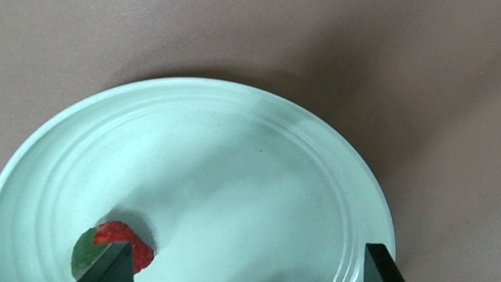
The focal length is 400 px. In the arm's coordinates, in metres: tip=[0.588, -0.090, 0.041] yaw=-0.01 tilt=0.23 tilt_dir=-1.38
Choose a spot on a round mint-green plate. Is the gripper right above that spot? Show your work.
Round mint-green plate: pixel (256, 202)
Going straight down, the gripper lands at: (250, 197)
Gap right in the image: about 0.003 m
Gap up in the image: about -0.003 m
Image right, in the arm's axes = (cos(yaw), sin(yaw)) = (cos(-0.01), sin(-0.01)) = (1.000, -0.010)
Image up, in the arm's axes = (-sin(yaw), cos(yaw)) = (0.010, 1.000)
Move = gap right * image right + gap up * image up = 0.003 * (1.000, -0.010) + (-0.003) * (0.010, 1.000) = (0.003, -0.003) m
Target = tip + move = (0.588, -0.090) + (0.003, -0.003) = (0.591, -0.093) m
Distance to move = sqrt(0.003^2 + (-0.003)^2) = 0.004 m
Lined up (within 0.02 m)? 0.004 < 0.02, so yes
